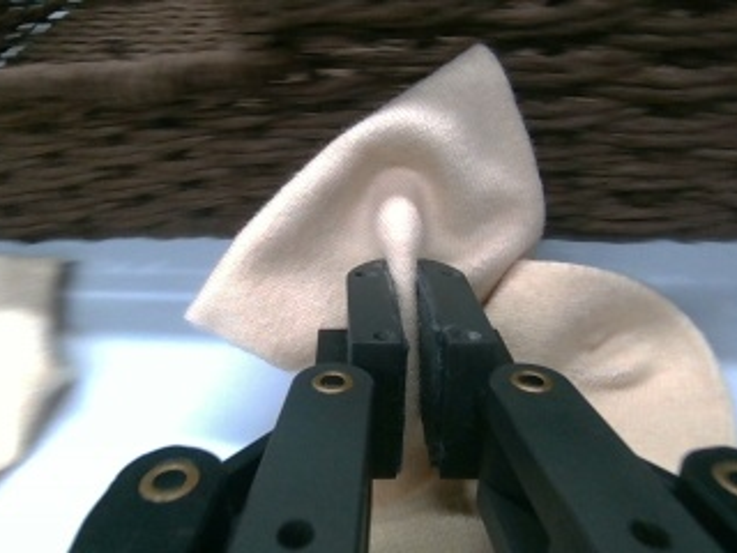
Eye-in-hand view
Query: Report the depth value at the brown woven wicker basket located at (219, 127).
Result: approx. 5 inches
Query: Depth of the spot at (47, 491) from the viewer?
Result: approx. 5 inches
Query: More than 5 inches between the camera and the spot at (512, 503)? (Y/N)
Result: N
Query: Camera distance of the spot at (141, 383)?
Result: approx. 5 inches
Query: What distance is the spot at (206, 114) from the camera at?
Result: approx. 5 inches
